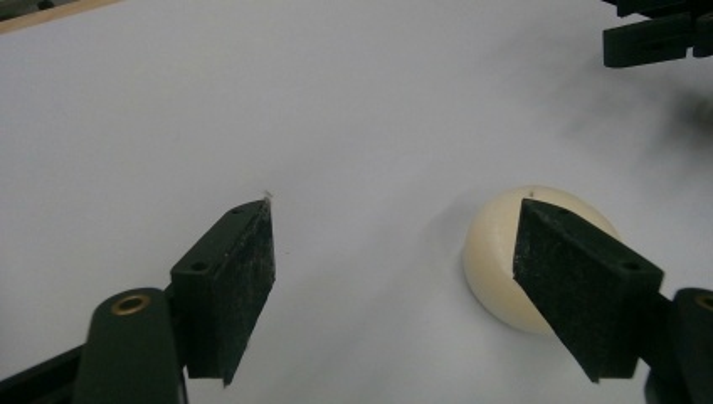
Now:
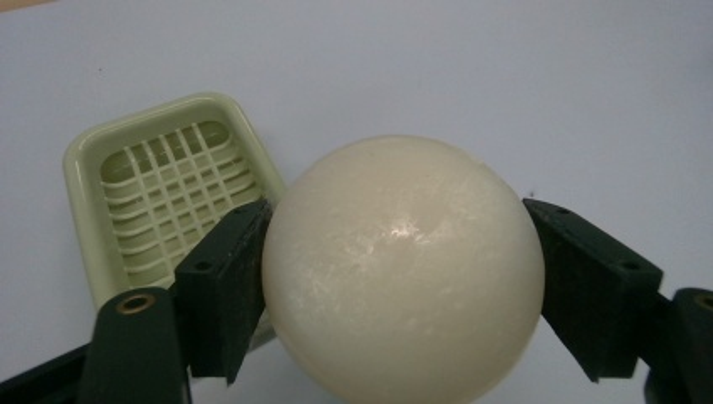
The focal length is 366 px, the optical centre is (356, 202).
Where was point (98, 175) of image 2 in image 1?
out of view
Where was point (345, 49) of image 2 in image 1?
[102, 113]
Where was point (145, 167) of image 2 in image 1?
out of view
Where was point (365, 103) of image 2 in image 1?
[112, 168]
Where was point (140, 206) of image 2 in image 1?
out of view
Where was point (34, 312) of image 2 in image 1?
out of view
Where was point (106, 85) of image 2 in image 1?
out of view
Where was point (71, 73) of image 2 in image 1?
out of view
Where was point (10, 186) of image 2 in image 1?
out of view
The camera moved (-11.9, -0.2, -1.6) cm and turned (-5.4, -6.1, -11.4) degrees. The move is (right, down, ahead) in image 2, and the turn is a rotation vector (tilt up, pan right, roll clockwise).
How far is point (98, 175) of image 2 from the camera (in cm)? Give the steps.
Same point in image 1: out of view, so can't triangulate
Estimated depth ≈ 17.4 cm
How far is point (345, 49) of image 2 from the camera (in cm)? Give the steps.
Same point in image 1: (102, 113)
Lens distortion: small
With the camera's turn undone = (102, 113) rotated by (5.4, 6.1, 11.4) degrees = (173, 39)
Shift in x = 173 − 345 = -172 px
Pixels from centre = 173 − 356 = -183 px
Depth = (focal length × move right − pixels from centre × move ahead) / shift = (366 × (-11.9) − (-183) × (-1.6)) / (-172) = (-4355.4 − 292.8) / (-172) = -4648.2 / (-172) = 27.0 cm
